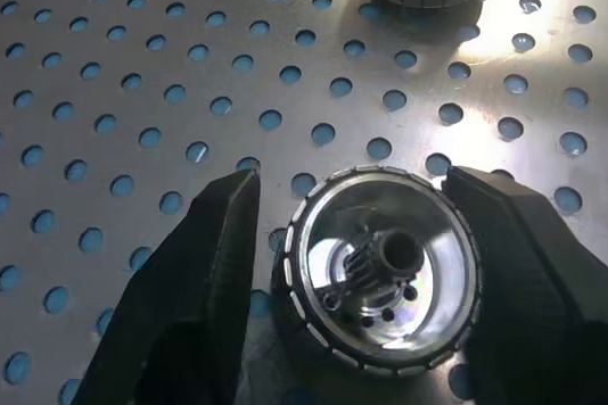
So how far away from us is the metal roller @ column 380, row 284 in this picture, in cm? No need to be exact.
Roughly 8 centimetres from the viewpoint.

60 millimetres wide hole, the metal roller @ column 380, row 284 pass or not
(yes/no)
Yes

